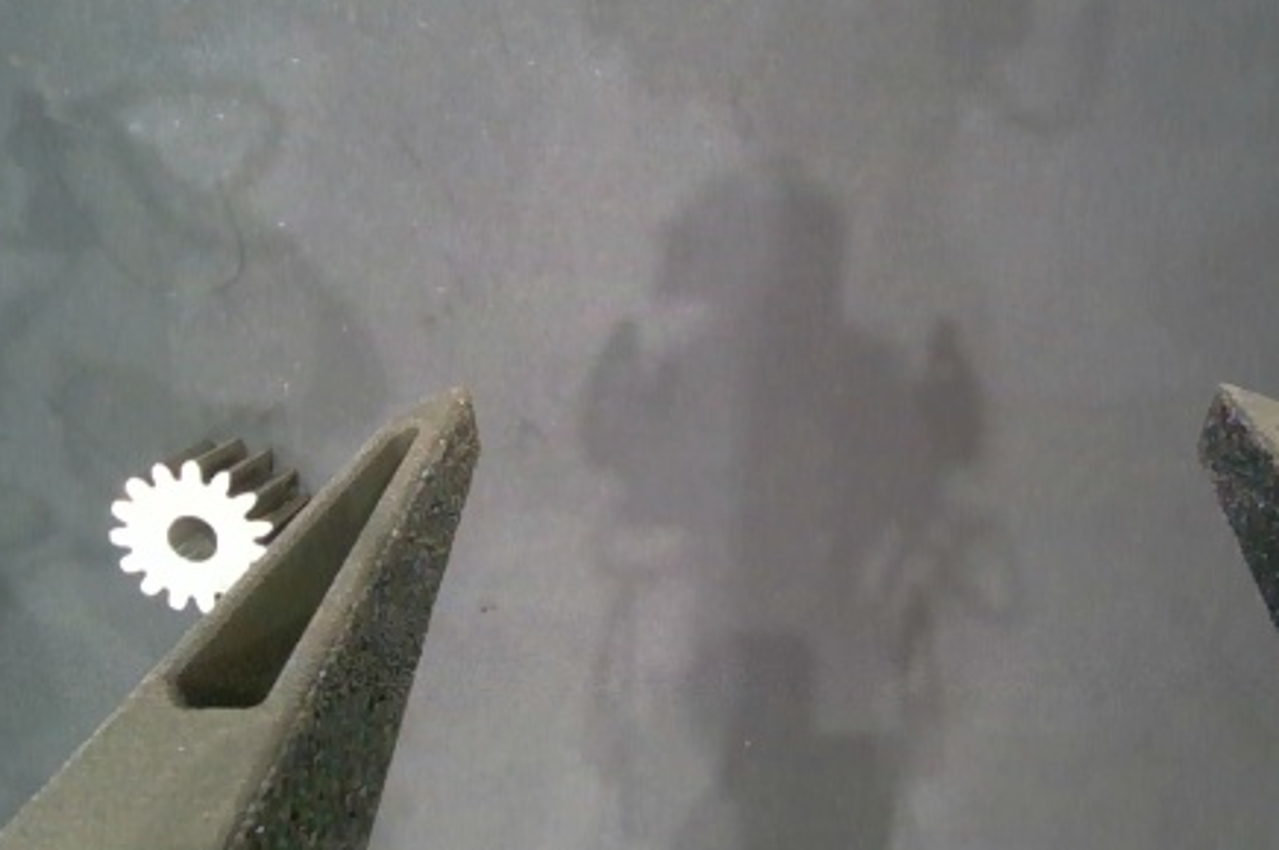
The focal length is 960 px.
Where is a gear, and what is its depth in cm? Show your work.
Pixel: (200, 520)
Edge pixels: (142, 578), (251, 455)
Size in pixels = √((251 - 142)² + (578 - 455)²) = 164 px
Actual size ≈ 5.1 cm
Depth = focal length × actual size / size in pixels = 960 × 5.1 / 164 = 29.9 cm
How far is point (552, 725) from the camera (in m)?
0.35
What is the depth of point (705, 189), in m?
0.30
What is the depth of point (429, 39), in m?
0.29
